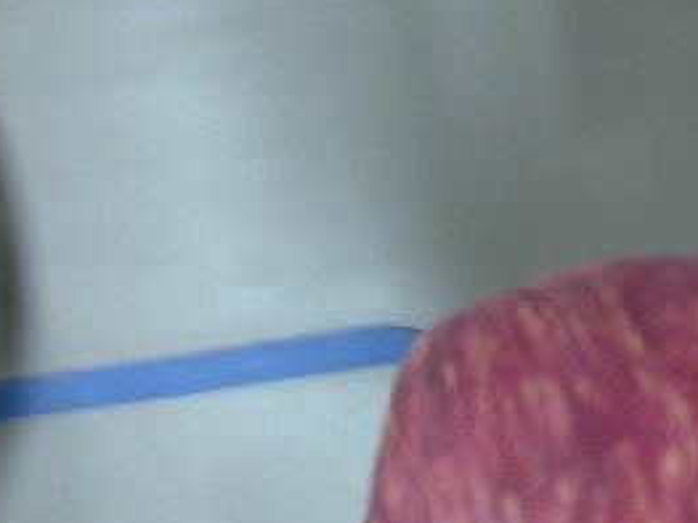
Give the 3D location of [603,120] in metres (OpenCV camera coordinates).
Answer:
(0.053, -0.029, 0.256)

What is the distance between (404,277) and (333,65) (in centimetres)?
5.0

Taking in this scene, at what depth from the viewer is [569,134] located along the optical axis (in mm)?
259

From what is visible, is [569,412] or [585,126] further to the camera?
[585,126]

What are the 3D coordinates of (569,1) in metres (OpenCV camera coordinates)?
(0.045, -0.053, 0.249)

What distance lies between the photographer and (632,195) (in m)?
0.26

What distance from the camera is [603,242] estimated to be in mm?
266

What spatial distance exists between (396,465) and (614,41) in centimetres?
15.2

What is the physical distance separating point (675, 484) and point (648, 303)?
0.85 inches

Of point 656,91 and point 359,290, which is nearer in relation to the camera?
point 656,91

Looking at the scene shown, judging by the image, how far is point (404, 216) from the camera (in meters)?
0.27

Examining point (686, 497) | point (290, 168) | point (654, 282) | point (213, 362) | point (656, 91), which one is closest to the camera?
point (686, 497)

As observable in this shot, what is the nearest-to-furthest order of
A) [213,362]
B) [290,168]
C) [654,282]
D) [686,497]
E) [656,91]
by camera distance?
1. [686,497]
2. [654,282]
3. [656,91]
4. [290,168]
5. [213,362]

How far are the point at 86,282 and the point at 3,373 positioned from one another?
0.03 m

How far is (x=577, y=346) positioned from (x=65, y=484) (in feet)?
0.72

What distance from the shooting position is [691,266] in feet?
0.41

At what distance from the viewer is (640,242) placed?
0.867 feet

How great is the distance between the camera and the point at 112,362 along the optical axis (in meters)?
0.30

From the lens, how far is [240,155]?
0.901 ft

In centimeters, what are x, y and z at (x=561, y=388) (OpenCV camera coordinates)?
(1.9, 1.2, 11.2)

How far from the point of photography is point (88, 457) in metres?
0.31

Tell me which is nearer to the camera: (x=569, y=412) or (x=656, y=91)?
(x=569, y=412)

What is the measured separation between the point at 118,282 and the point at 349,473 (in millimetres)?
68
